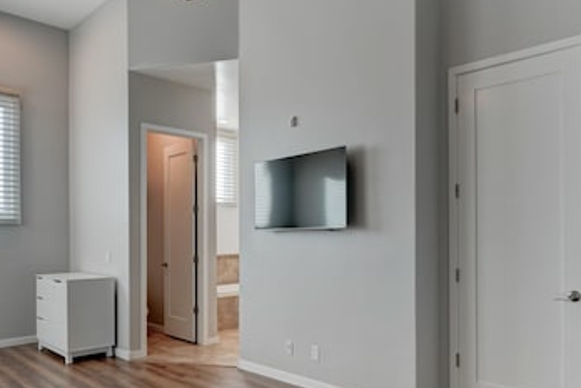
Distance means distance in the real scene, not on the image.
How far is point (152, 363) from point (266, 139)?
2.52 m

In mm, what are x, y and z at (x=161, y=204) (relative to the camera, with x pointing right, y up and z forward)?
(-1669, -159, 6627)

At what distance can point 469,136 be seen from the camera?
3503 millimetres

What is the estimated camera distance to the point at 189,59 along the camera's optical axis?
516 centimetres

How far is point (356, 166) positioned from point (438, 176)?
60cm

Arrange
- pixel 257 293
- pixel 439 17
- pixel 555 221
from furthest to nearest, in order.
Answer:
pixel 257 293 → pixel 439 17 → pixel 555 221

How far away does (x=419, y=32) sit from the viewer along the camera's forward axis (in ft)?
11.6

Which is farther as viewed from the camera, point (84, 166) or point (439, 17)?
point (84, 166)

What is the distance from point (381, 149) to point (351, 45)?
86 cm

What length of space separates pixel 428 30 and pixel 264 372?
3119 mm

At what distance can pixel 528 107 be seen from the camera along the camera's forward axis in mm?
3222

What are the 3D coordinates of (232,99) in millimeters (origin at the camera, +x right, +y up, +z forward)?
(-717, 1175, 6538)

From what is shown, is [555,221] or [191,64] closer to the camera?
[555,221]

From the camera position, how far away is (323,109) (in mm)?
4092

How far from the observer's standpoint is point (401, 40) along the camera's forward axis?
3584 millimetres

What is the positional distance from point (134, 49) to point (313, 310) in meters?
3.28

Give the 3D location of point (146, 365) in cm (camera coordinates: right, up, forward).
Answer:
(-143, -171, 495)

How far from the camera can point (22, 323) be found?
593 cm

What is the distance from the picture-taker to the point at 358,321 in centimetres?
372

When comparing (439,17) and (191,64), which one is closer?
(439,17)

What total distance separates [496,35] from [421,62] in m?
0.51

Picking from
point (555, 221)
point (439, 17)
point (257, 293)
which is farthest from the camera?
point (257, 293)

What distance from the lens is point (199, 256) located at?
586 centimetres
